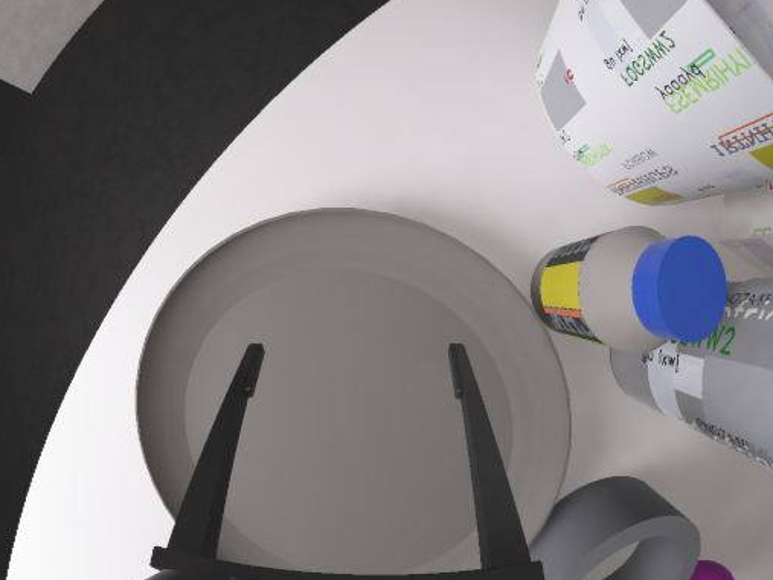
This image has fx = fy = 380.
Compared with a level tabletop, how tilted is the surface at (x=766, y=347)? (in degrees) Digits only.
90
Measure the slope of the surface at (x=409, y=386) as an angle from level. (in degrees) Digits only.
0
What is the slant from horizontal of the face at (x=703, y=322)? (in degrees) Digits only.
0
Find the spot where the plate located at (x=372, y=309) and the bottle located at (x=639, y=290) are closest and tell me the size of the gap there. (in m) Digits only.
0.004
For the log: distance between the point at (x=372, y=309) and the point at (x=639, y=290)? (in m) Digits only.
0.114
